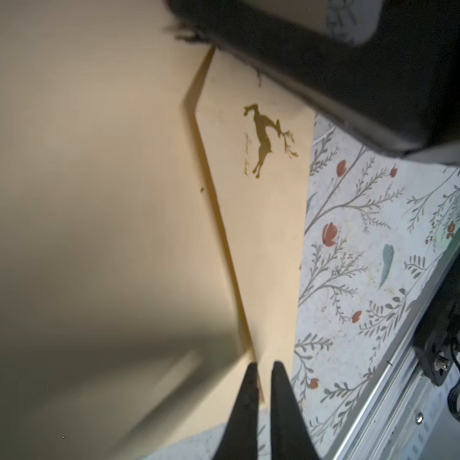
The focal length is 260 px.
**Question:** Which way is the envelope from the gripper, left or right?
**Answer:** left

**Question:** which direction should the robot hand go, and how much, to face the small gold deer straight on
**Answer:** 0.1 centimetres right; 7.8 centimetres up

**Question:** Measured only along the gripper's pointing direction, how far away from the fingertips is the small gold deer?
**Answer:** around 4.5 centimetres

